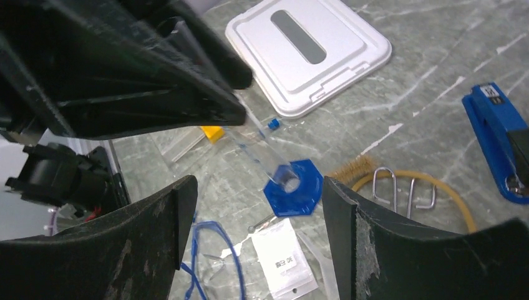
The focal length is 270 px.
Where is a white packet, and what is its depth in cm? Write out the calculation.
Pixel: (289, 275)
Opposite edges: (263, 270), (303, 253)
Span in the image = sqrt((303 - 263)^2 + (270 - 253)^2) = 43 px
Real span ≈ 5.8 cm
Distance = focal length * real span / span in the image = 270 * 5.8 / 43 = 36.4 cm
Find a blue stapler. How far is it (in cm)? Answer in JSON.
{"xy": [498, 123], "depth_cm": 31.0}
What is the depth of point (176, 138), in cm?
50.2
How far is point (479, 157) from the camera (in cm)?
34.1
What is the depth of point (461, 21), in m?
0.428
